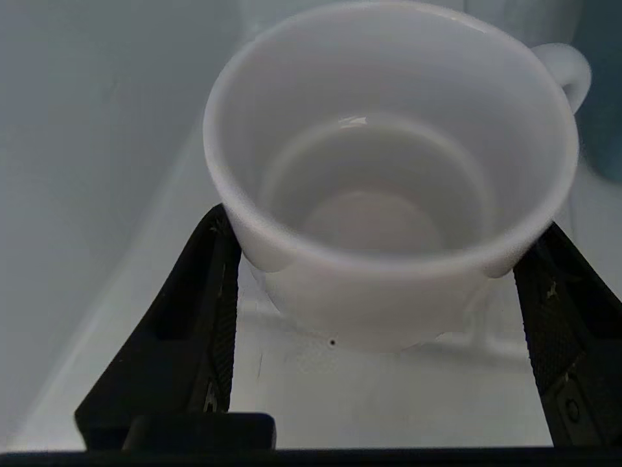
Guess how far the point at <70, 364> is from the lens.
Roughly 218 millimetres.
Guess how far the point at <67, 196> is from the lens.
Roughly 240 millimetres.
Guess how far the point at <567, 378> is from the lens.
Roughly 77 millimetres.
Guess how far the point at <61, 296> is from the lens.
Roughly 230 millimetres.
Guess how far the point at <43, 387> is from the lens.
Roughly 213 millimetres.
Guess how far the point at <61, 199> is from the lens.
Roughly 241 millimetres.
What's the distance from my viewpoint to the point at <326, 209>?
The point at <326, 209> sits about 139 millimetres away.
